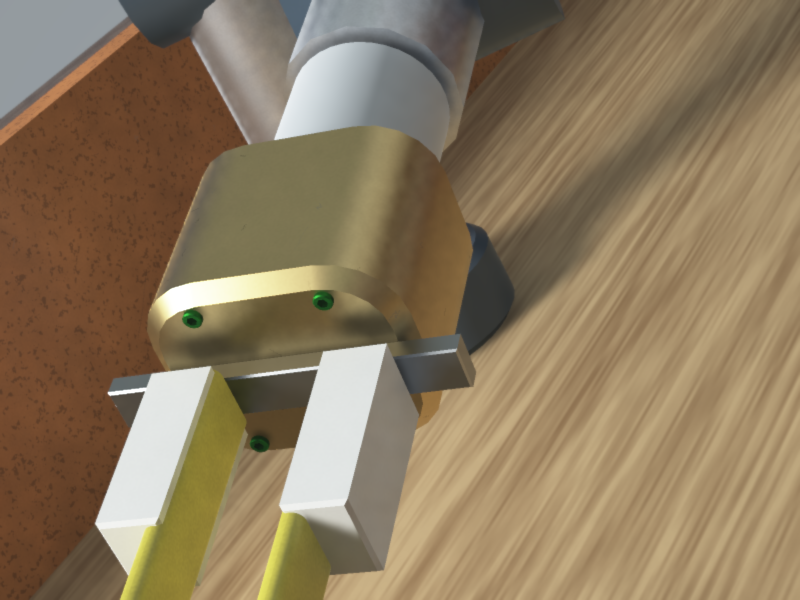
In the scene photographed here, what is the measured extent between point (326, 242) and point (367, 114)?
0.065 meters

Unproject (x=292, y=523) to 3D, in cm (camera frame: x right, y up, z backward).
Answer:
(-2.3, -4.8, -39.4)

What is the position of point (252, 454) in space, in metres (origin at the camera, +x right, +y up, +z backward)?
(-0.063, -0.065, -0.781)

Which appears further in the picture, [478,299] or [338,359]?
[478,299]

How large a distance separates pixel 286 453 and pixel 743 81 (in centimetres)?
30.1

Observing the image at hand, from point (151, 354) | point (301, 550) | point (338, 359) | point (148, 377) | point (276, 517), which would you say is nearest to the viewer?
point (301, 550)

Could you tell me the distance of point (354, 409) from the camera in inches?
16.23

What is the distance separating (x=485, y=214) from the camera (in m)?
0.898

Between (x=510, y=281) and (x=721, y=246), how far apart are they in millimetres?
96

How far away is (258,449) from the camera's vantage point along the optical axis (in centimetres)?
46.8

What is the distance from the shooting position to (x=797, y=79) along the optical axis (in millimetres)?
862

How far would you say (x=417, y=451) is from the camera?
0.712 m

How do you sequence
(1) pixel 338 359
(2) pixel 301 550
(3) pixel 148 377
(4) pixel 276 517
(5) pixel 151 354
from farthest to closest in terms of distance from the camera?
(5) pixel 151 354, (4) pixel 276 517, (3) pixel 148 377, (1) pixel 338 359, (2) pixel 301 550

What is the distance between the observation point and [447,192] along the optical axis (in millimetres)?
471

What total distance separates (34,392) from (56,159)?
0.106 metres

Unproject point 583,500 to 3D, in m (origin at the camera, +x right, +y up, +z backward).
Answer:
(0.062, -0.068, -0.623)

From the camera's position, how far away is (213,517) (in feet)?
1.410

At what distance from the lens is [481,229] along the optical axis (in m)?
0.791

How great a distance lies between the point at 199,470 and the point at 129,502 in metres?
0.020

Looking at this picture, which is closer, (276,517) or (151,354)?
(276,517)

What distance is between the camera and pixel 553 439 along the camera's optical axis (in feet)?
2.198

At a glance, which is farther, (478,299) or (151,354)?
(151,354)

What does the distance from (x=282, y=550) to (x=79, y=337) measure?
0.432 m
